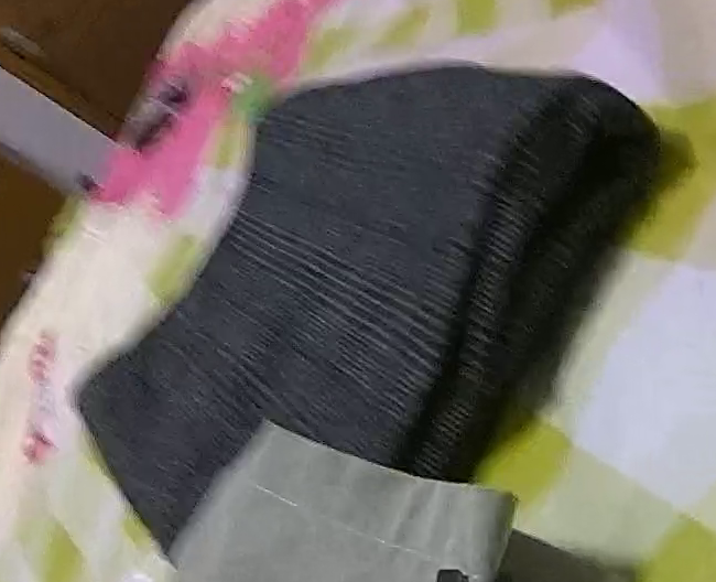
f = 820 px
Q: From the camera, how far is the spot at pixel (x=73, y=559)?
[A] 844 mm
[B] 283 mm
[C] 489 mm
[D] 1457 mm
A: C
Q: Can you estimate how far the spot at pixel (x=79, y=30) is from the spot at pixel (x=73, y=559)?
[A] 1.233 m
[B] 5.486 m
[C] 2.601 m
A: C
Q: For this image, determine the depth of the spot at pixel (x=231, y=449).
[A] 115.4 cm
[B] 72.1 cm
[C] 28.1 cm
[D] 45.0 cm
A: C
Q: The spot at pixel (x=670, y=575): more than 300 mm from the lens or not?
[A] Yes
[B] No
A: B
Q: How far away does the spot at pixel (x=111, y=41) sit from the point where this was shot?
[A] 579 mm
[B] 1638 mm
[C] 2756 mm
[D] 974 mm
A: C
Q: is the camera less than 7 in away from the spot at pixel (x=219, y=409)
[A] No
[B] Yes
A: A
